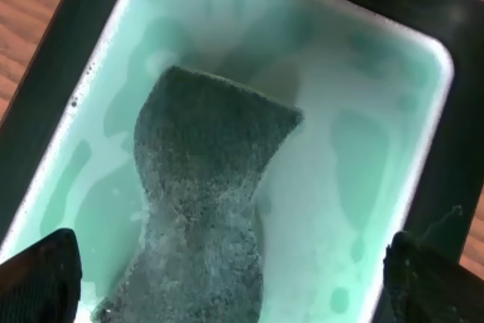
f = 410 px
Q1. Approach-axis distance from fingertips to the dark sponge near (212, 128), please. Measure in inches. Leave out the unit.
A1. 3.0

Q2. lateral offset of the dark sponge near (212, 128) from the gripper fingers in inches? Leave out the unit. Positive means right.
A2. -0.3

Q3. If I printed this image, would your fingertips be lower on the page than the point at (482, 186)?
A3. yes

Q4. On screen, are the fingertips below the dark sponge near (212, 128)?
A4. yes

